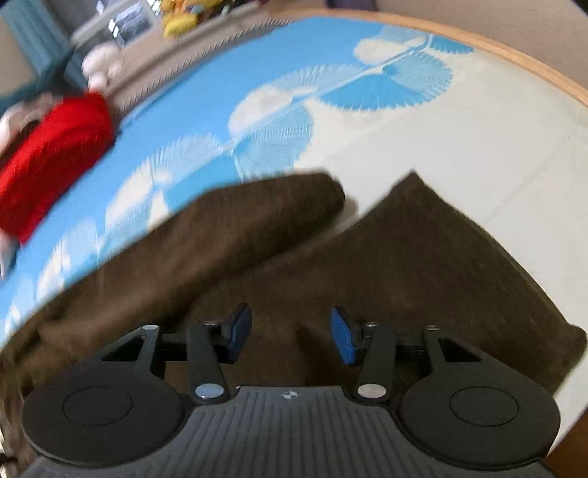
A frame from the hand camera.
So how far away from us is the point at (145, 117) in this picture? I need it in mm. Just the number.
Answer: 715
What distance is the point at (384, 118) from the camera at? I need it in mm. Just the number.
Answer: 326
Measure how far the point at (110, 59) and the point at (208, 469) are from each other. I need it in mm. Just the number.
Answer: 1469
the depth at the point at (129, 200)? I need it in mm. Just the number.
Answer: 453
At what distance from the camera does the point at (208, 469) appear? I need it in mm. Just the number.
Answer: 34
What's the z-distance of the point at (195, 23) from the camera? I need it in mm. Just the number.
Answer: 871
